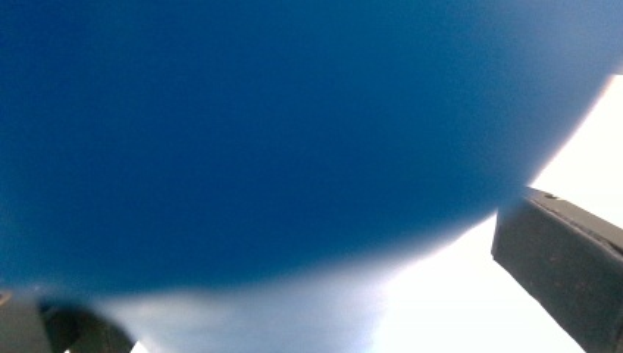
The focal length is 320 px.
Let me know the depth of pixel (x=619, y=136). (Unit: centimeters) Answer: The camera sees pixel (x=619, y=136) at a depth of 24.4 cm.
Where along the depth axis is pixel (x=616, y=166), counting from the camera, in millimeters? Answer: Relative to the camera, pixel (x=616, y=166) sits at a depth of 222 mm.
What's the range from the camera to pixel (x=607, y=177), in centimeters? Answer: The camera sees pixel (x=607, y=177) at a depth of 21.5 cm.
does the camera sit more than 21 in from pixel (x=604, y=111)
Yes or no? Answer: no
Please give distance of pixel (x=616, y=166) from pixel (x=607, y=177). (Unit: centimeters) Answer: Taking depth into account, pixel (x=616, y=166) and pixel (x=607, y=177) are 1.6 cm apart.
